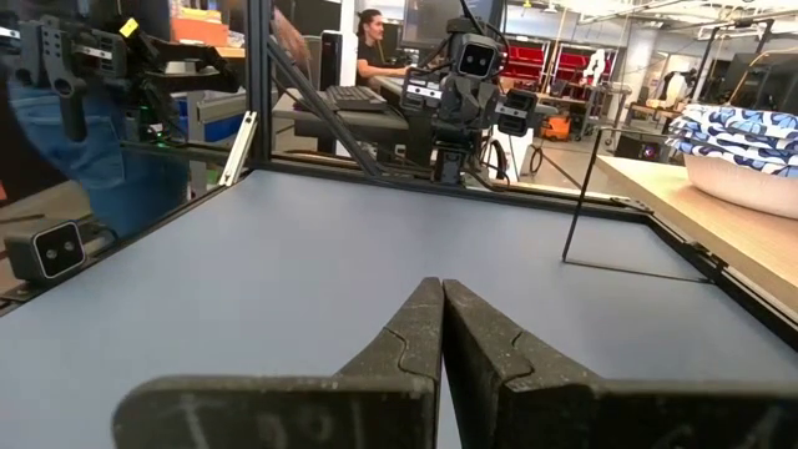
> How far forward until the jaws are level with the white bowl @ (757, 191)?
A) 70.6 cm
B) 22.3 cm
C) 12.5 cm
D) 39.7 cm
B
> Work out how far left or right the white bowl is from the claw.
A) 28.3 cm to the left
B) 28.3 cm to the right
B
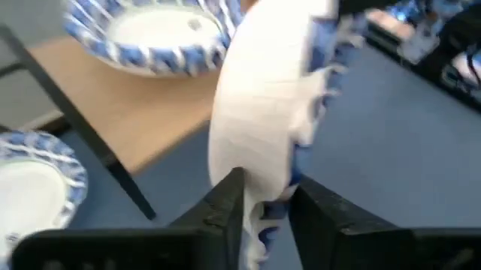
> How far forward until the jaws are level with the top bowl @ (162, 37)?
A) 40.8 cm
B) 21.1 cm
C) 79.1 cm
B
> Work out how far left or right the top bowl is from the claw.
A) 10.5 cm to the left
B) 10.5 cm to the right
A
